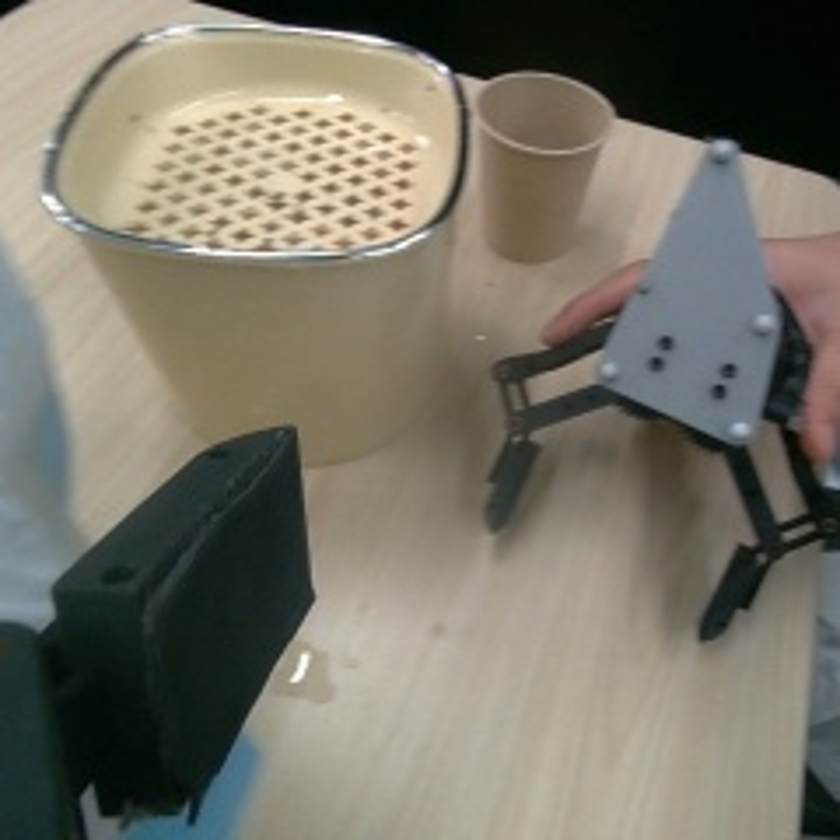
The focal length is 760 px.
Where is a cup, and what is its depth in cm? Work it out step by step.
Position in the image: (547, 117)
Endpoints: (546, 75), (546, 260)
Size in the image = 260 − 75 = 185 px
Physical size ≈ 9.9 cm
Distance from the camera = focal length × physical size / size in the image = 760 × 9.9 / 185 = 40.7 cm
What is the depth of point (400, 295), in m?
0.276
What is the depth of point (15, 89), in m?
0.480
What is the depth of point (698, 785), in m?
0.281
